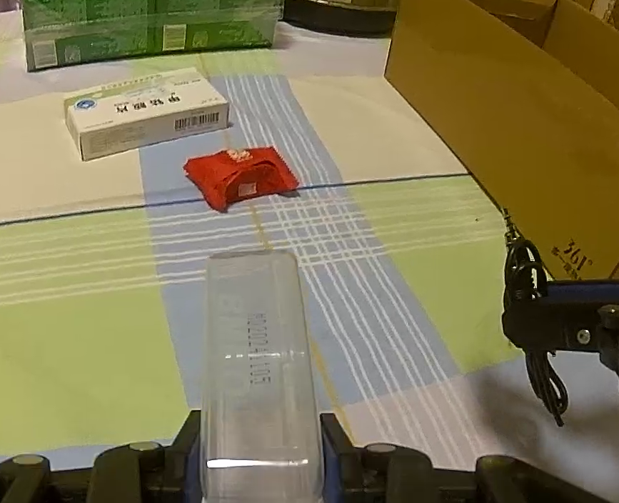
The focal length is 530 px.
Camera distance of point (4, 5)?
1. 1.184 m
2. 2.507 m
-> 1
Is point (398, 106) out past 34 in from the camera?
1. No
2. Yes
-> 1
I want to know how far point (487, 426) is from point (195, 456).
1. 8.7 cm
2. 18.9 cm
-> 2
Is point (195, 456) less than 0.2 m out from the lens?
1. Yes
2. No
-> 1
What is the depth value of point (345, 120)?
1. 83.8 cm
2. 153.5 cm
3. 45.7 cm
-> 3
